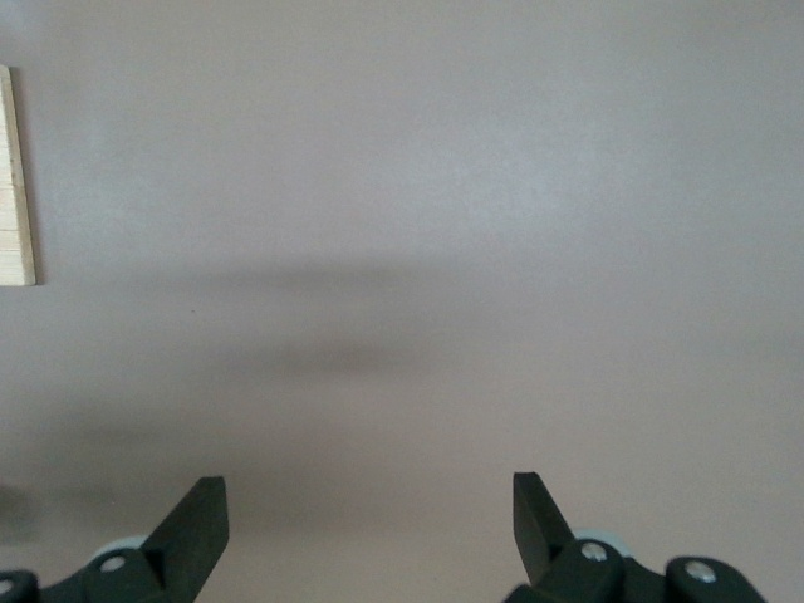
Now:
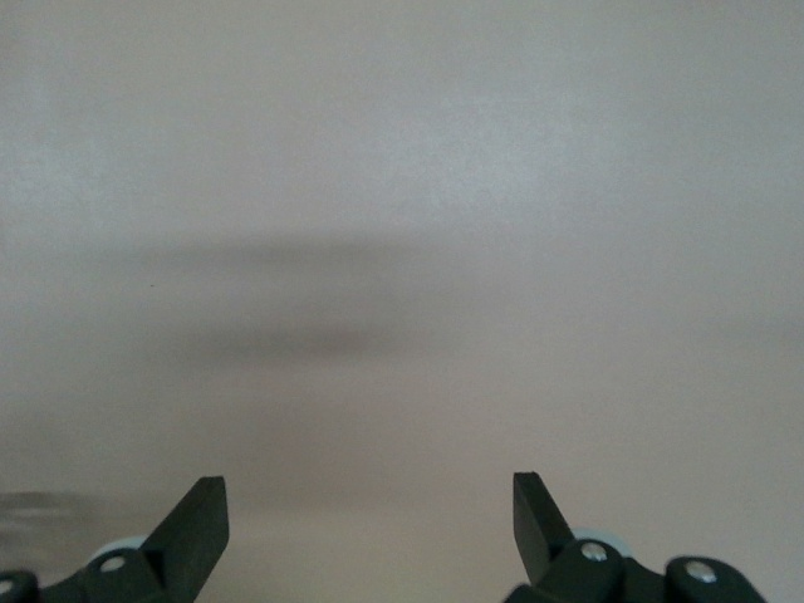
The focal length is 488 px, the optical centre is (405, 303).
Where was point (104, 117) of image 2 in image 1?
[153, 154]
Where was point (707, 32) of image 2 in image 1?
[727, 62]
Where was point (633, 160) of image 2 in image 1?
[657, 186]
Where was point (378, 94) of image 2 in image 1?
[408, 129]
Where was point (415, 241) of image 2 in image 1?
[443, 267]
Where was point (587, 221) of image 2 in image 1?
[612, 246]
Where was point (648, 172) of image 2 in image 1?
[672, 198]
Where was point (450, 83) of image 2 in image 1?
[476, 117]
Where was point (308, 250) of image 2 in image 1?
[341, 276]
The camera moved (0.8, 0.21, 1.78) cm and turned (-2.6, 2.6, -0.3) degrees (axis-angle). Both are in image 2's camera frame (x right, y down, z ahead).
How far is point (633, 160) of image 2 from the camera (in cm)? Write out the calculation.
Same point in image 1: (657, 186)
Lens distortion: small
Corrected for the turn = (657, 186) rotated by (2.6, -2.6, 0.3) degrees = (633, 166)
Disparity in y = 166 - 160 = 6 px, too small to triangulate
Depth: about 50.4 cm
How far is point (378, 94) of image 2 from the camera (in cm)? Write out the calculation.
Same point in image 1: (408, 129)
Lens distortion: small
Corrected for the turn = (408, 129) rotated by (2.6, -2.6, 0.3) degrees = (387, 103)
Disparity in x = 387 - 378 = 9 px, too small to triangulate
Depth: about 49.1 cm
